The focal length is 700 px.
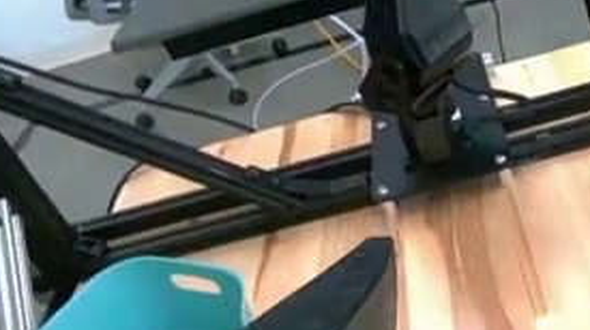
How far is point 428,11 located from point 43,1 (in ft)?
10.760

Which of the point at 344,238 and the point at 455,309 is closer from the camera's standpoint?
the point at 455,309

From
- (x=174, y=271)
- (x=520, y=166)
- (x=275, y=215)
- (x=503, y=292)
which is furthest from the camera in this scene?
(x=275, y=215)

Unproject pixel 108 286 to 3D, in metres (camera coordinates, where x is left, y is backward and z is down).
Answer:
(0.133, -0.563, 0.089)

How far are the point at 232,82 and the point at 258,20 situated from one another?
2.049 m

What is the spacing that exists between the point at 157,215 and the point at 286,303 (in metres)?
0.664

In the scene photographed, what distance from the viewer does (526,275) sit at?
50.0 centimetres

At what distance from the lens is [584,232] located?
20.02 inches

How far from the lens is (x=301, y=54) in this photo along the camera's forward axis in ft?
10.160

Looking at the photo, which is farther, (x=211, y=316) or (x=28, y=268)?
(x=28, y=268)

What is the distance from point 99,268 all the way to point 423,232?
31.5 cm

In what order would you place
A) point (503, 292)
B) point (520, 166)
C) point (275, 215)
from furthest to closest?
point (275, 215) → point (520, 166) → point (503, 292)

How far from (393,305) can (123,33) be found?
1.040 m

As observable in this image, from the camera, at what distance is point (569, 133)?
1.950 ft

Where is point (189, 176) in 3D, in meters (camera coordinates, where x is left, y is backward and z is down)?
(0.087, -0.646, 0.010)

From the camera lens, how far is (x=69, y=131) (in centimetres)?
62.8

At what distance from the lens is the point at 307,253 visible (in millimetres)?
624

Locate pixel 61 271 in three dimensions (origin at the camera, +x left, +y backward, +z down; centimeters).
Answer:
(20.7, -70.7, 9.7)

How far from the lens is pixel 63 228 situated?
2.293 ft

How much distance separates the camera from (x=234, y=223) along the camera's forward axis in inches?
26.69

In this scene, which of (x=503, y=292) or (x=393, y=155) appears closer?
(x=503, y=292)

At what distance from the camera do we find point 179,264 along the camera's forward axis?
54.8 centimetres

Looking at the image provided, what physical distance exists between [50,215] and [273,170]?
0.199m
